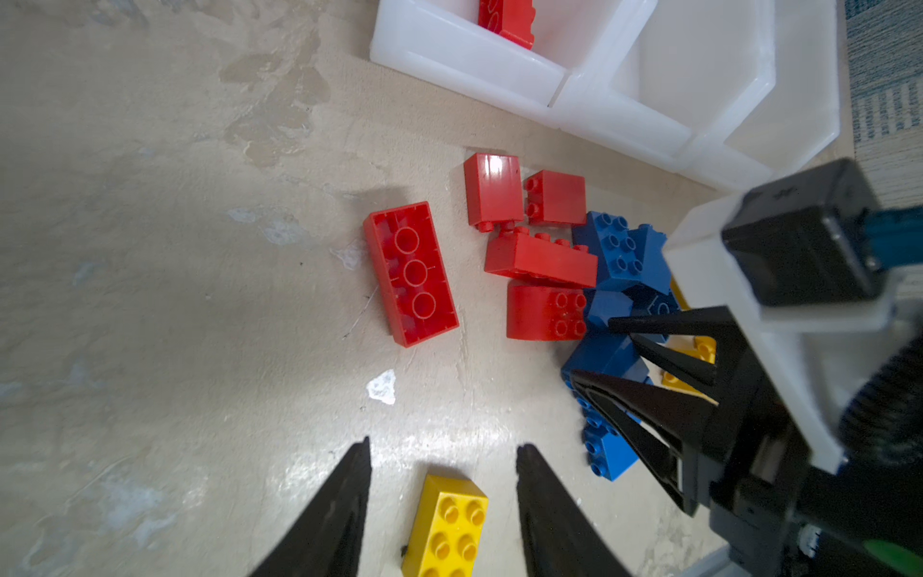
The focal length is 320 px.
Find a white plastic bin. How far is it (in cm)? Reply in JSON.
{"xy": [652, 77], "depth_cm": 27.3}
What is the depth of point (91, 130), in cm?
13.3
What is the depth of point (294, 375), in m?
0.160
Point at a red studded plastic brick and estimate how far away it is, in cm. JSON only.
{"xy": [405, 253], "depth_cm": 16.5}
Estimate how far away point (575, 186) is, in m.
0.224
